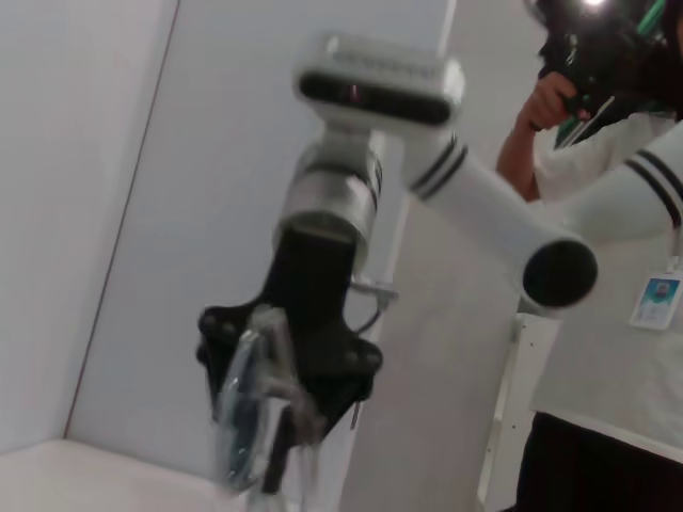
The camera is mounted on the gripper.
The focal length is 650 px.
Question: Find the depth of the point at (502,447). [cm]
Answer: 182.8 centimeters

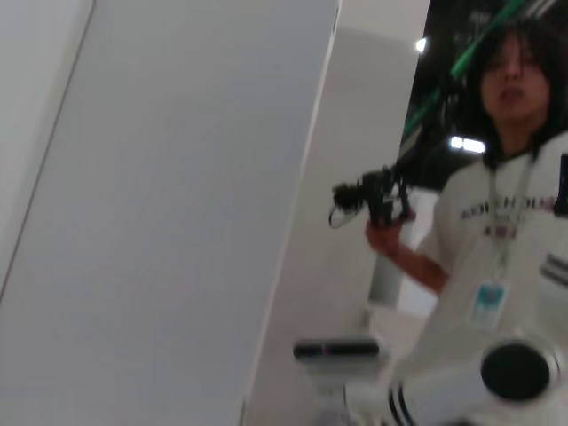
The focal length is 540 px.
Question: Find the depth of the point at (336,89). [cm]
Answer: 202.9 centimeters

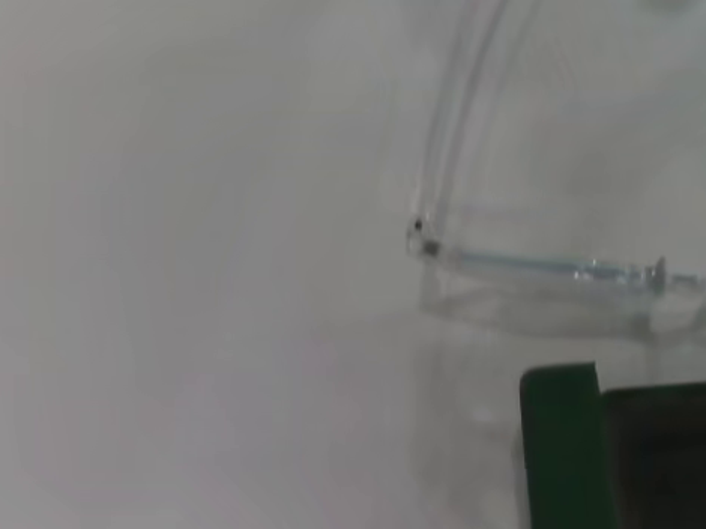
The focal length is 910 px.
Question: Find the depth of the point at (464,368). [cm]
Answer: 28.5 centimeters

